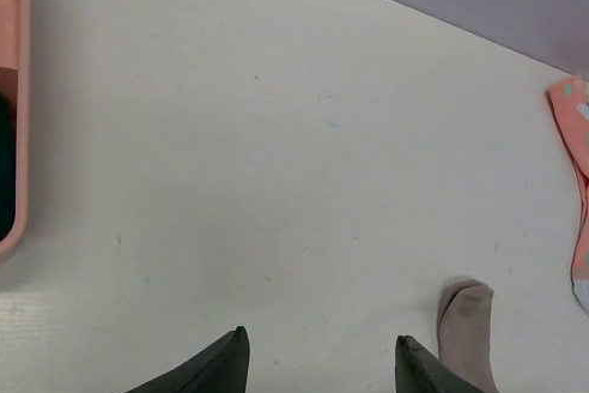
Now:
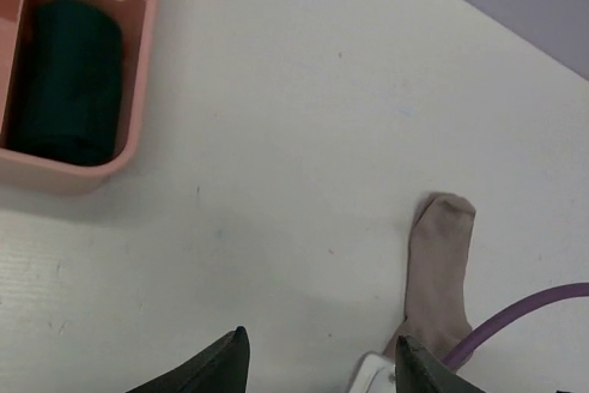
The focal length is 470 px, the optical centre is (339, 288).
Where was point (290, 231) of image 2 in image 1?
[223, 265]
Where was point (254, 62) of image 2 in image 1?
[165, 100]
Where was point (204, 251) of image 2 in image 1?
[133, 300]
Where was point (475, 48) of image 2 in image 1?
[404, 45]
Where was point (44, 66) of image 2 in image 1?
out of view
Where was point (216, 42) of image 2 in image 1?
[121, 87]
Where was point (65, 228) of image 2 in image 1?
out of view
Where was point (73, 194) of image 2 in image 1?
out of view
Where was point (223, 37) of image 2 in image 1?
[128, 80]
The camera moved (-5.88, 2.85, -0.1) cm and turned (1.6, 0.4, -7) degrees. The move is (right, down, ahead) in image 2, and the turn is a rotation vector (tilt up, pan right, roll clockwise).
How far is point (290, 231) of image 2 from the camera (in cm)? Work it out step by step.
Same point in image 1: (223, 265)
Lens distortion: small
Without the rotation = (223, 265) rotated by (-1.6, -0.4, 7) degrees = (223, 264)
Shift in x = 223 - 290 = -67 px
Pixels from centre = 223 - 339 = -116 px
Depth = (focal length · move right - pixels from centre · move ahead) / shift = (470 · (-5.88) - (-116) · (-0.1)) / (-67) = (-2763.6 - 11.6) / (-67) = -2775.2 / (-67) = 41.4 cm
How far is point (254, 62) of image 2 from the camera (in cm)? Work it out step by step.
Same point in image 1: (165, 100)
Lens distortion: small
Without the rotation = (165, 100) rotated by (-1.6, -0.4, 7) degrees = (186, 95)
Shift in x = 186 - 254 = -68 px
Pixels from centre = 186 - 339 = -153 px
Depth = (focal length · move right - pixels from centre · move ahead) / shift = (470 · (-5.88) - (-153) · (-0.1)) / (-68) = (-2763.6 - 15.3) / (-68) = -2778.9 / (-68) = 40.9 cm
